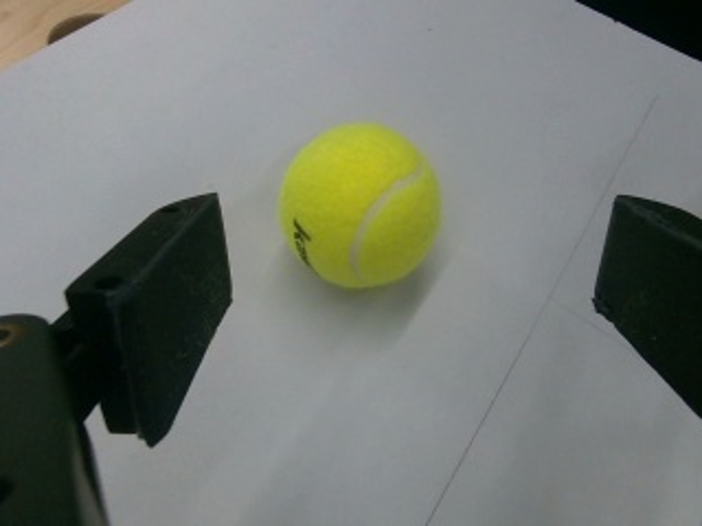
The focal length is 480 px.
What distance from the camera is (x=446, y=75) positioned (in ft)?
0.976

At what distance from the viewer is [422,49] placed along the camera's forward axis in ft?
1.011

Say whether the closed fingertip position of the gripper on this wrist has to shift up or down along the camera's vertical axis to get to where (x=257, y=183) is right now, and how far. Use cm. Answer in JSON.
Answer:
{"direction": "up", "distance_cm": 3.6}

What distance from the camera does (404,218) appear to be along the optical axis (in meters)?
0.172

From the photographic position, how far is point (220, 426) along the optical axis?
18.5cm

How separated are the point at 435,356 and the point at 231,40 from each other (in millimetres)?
227

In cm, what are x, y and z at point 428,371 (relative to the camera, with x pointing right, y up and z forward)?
(3.3, -4.6, 20.2)

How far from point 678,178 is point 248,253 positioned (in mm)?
251

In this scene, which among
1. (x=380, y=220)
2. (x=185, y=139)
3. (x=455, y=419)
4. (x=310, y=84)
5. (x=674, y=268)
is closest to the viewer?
(x=674, y=268)

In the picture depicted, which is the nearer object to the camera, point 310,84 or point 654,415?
point 654,415

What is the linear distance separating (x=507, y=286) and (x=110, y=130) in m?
0.216

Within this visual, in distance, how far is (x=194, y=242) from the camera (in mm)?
90

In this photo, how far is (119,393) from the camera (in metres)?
0.075

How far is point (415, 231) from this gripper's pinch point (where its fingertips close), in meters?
0.072

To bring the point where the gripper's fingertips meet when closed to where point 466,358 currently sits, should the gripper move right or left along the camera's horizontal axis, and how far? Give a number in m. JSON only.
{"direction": "right", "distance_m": 0.039}

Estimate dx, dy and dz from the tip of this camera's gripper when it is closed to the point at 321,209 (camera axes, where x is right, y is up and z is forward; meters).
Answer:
(-0.022, 0.015, 0.064)

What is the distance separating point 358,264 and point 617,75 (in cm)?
25.9

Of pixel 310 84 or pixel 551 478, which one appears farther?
pixel 310 84

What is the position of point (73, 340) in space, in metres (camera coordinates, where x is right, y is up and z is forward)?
(-0.041, -0.012, 0.073)

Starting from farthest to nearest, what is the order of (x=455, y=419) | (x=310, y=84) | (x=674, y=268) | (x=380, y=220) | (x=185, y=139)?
(x=310, y=84), (x=185, y=139), (x=455, y=419), (x=380, y=220), (x=674, y=268)

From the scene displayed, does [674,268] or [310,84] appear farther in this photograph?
[310,84]

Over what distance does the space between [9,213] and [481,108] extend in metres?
0.251

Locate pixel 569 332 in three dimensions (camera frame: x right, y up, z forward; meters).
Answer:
(0.102, -0.032, 0.216)

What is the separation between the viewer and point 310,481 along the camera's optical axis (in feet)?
0.583

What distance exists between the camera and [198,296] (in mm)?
92

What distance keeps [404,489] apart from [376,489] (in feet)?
0.036

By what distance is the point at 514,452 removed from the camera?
0.188 metres
